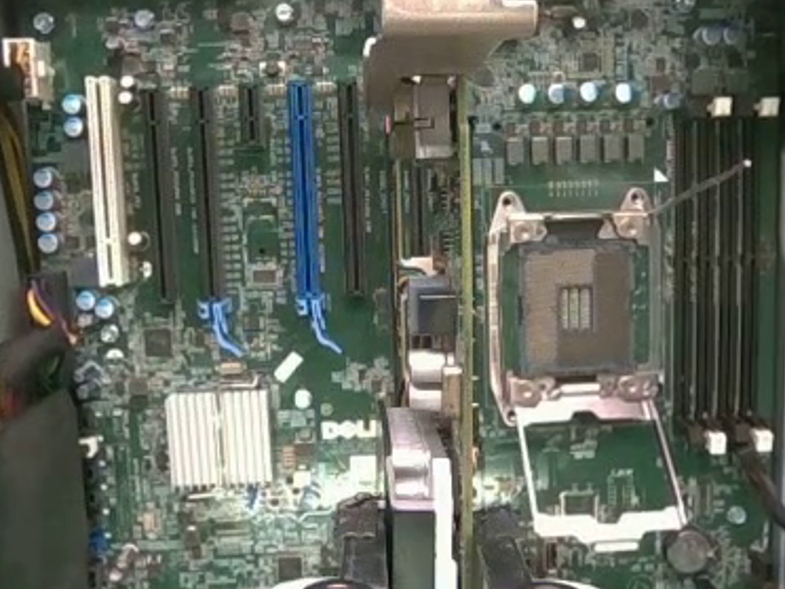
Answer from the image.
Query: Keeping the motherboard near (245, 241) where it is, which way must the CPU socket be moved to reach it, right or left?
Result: left
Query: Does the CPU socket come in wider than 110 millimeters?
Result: No
